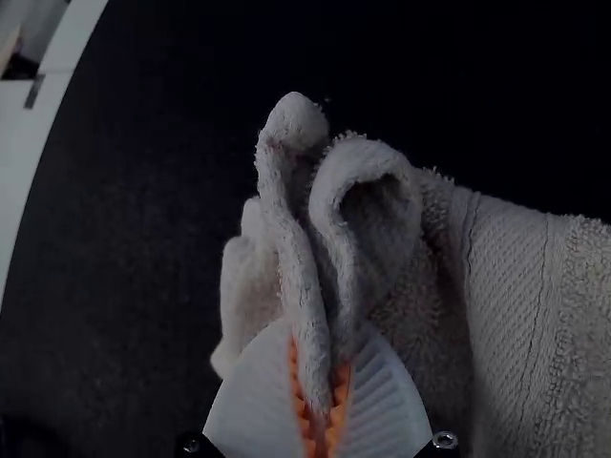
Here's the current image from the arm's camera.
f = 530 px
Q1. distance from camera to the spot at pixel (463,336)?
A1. 14.9 cm

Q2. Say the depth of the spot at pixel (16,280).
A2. 40.8 cm

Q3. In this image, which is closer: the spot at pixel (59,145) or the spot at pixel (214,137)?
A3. the spot at pixel (214,137)

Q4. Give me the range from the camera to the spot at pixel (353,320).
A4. 13.0 cm

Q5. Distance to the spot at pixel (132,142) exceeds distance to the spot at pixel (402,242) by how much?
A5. 17.4 cm

